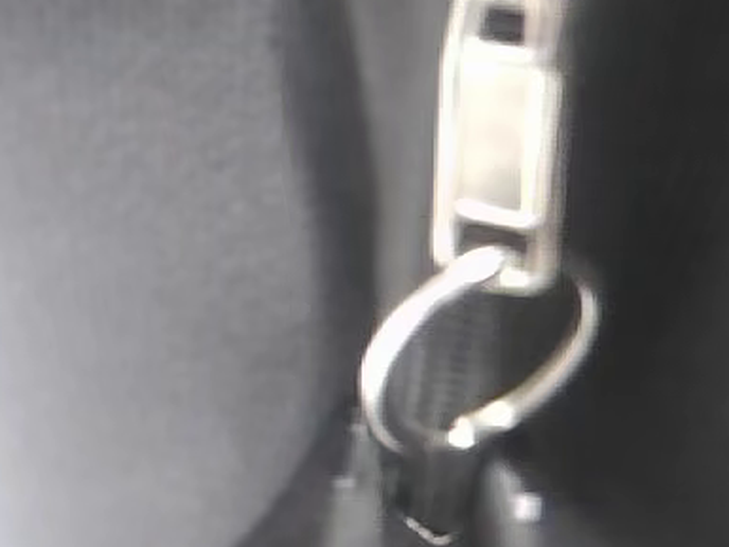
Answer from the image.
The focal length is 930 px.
the spot at pixel (612, 207) camera depth: 4.1 inches
range to the zipper near (502, 129): 3.9 inches
the spot at pixel (650, 415) depth (from camera): 4.4 inches
range to the spot at pixel (459, 400): 4.4 inches
